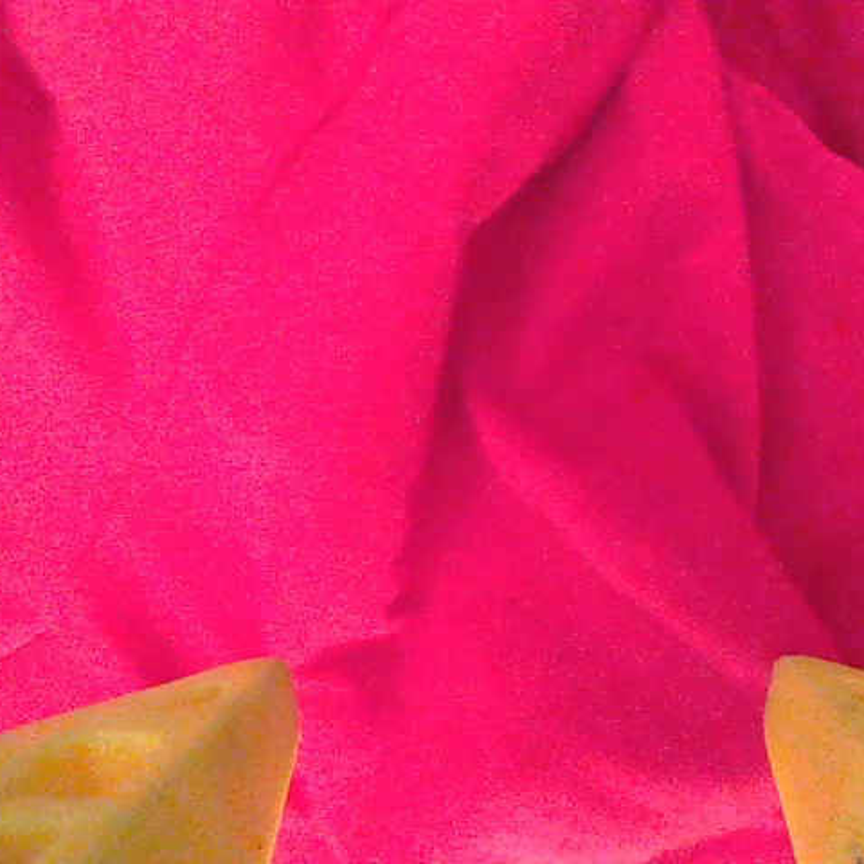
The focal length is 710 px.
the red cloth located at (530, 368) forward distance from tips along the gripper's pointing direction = 2 inches
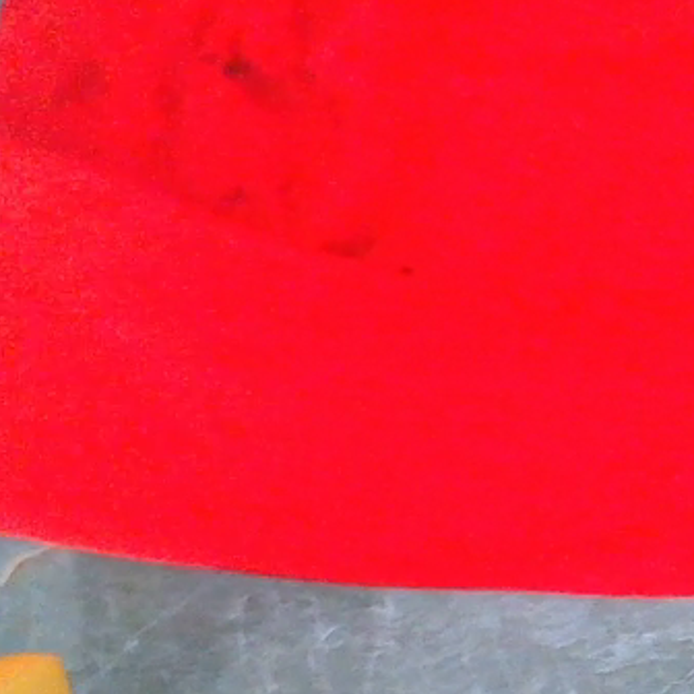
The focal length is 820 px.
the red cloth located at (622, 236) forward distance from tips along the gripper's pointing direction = 8 inches
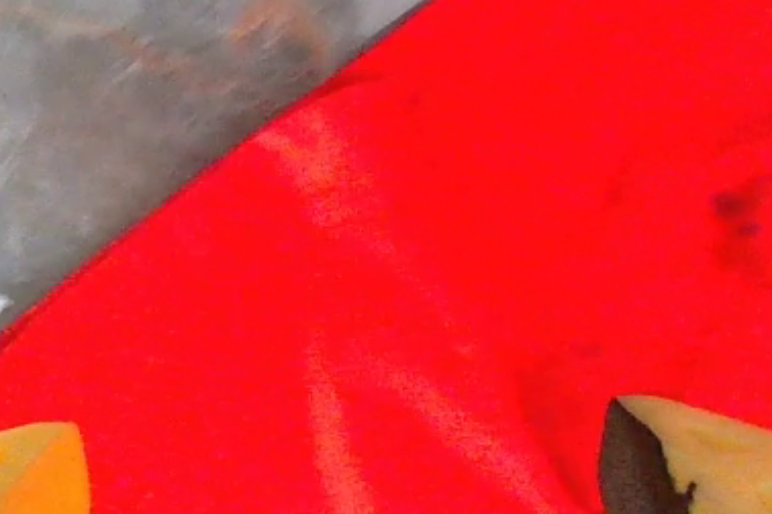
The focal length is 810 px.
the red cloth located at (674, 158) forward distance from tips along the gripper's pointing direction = 3 inches
